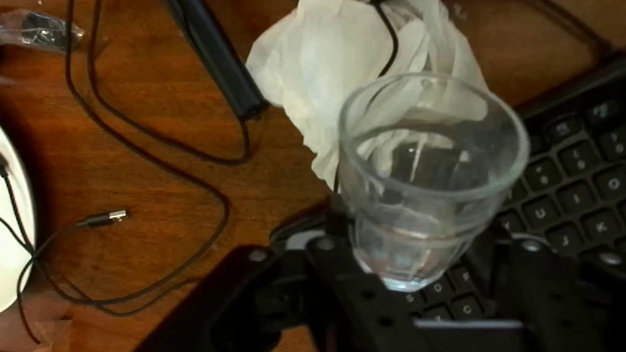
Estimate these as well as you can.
Question: So how far away from us is pixel (x=553, y=27) in this picture in centimetres?
Answer: 24 centimeters

Question: Please tell me the depth of the cup as seen from the camera. Report lengths in centimetres.
Answer: 13 centimeters

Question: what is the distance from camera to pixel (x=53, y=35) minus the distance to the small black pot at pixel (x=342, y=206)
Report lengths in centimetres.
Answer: not in this picture

